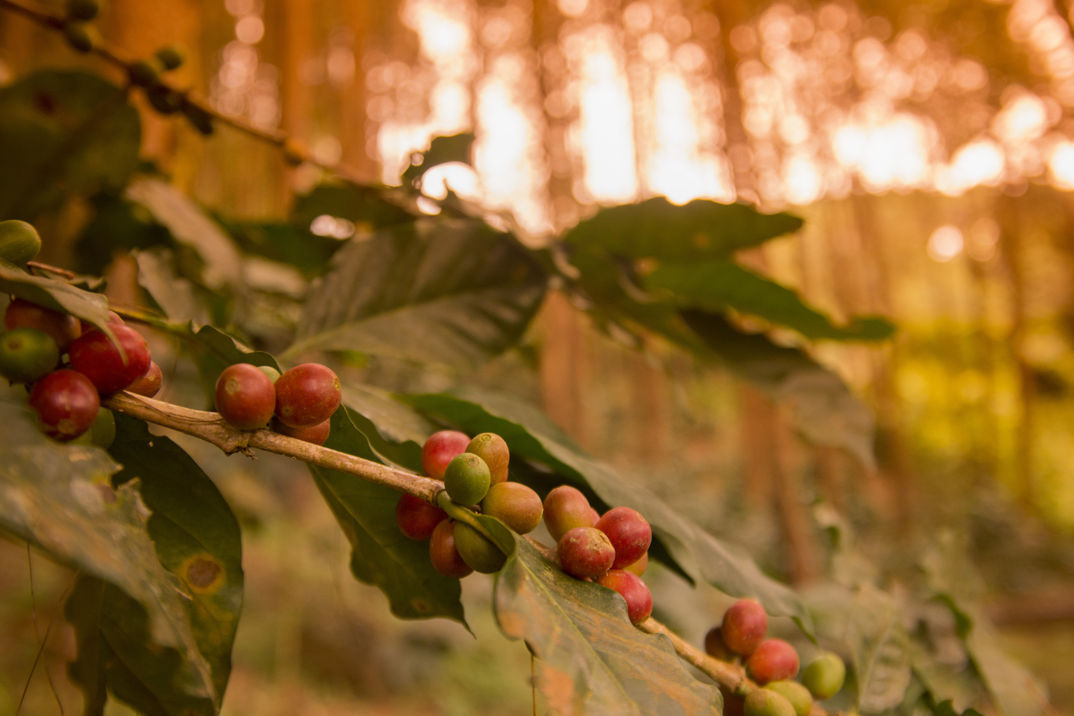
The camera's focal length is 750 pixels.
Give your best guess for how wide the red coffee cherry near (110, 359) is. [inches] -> 0.5 in
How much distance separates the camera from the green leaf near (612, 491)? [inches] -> 6.9 in
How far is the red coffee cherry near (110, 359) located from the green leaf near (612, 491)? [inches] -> 4.2 in
